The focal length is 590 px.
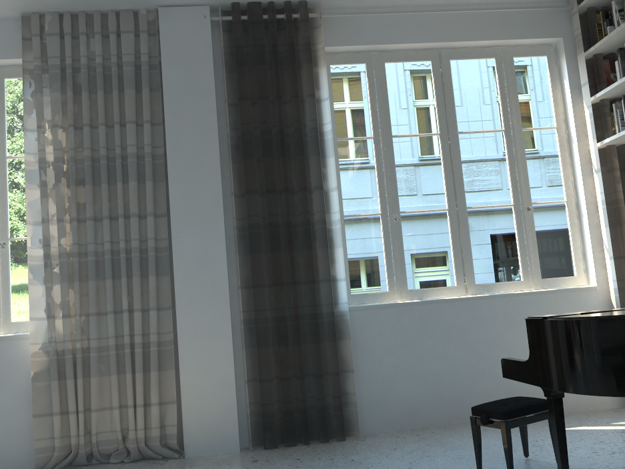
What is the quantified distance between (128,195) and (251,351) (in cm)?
142

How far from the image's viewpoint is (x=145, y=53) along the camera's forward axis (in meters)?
4.33

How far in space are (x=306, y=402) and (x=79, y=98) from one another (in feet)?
8.95

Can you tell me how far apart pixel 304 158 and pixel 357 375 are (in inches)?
64.0

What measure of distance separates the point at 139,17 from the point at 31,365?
259 centimetres

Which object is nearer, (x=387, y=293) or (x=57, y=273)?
(x=57, y=273)

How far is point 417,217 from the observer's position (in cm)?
460

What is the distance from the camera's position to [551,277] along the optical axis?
465 cm

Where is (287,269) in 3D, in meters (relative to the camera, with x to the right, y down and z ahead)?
(-0.18, 0.25, 4.28)

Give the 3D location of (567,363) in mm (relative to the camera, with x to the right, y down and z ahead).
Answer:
(1005, 511, 2348)

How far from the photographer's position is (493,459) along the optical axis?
11.0 ft

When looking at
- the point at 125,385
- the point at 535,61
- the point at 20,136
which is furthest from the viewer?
the point at 535,61

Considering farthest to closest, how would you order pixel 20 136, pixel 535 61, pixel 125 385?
pixel 535 61
pixel 20 136
pixel 125 385

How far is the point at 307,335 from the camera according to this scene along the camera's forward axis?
14.0 ft

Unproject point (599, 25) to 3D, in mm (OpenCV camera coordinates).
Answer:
(2255, -1646, 4716)

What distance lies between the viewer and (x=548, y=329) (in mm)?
2446

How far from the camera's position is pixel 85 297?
4104 millimetres

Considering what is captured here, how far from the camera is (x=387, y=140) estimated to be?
15.2 ft

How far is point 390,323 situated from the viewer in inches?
172

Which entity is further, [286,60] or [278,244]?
[286,60]

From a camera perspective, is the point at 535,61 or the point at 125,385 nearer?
the point at 125,385

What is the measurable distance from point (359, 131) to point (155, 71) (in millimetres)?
1611

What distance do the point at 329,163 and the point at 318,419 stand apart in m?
1.85
